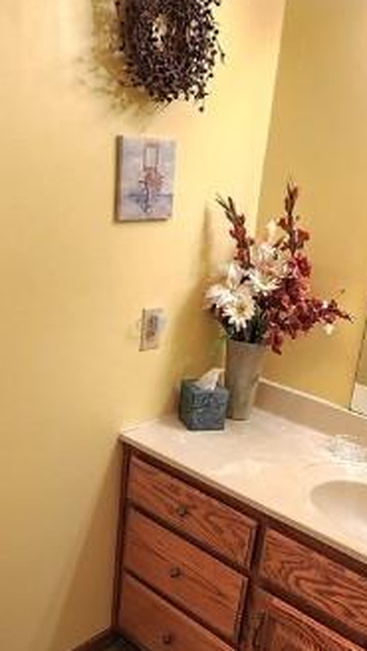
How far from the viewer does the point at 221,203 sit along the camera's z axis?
1837 millimetres

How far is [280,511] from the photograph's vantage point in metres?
1.40

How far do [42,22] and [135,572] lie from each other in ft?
4.70

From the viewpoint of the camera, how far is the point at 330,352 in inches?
73.5

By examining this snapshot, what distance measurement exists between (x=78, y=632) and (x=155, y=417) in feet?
2.24

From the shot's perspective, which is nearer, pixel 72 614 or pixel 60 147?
pixel 60 147

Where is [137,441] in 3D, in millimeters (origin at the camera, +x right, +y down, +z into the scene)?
(-127, 325, 1698)

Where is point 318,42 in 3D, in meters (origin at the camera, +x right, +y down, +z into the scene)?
(0.38, -0.78, 1.82)

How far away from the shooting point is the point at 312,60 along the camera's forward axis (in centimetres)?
183

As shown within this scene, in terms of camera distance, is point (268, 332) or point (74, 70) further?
point (268, 332)

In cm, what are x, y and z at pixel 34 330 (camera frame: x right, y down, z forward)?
(-35, 2, 146)

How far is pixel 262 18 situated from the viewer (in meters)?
1.81

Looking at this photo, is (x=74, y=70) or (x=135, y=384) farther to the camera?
(x=135, y=384)

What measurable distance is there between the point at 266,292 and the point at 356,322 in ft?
0.91

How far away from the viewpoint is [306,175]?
188 centimetres

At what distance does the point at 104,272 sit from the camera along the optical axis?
159cm

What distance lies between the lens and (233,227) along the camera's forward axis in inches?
73.6

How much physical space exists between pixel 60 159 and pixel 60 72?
7.0 inches

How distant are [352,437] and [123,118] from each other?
1.07 m

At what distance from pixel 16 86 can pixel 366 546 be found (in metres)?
1.20

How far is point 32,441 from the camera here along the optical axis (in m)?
1.51
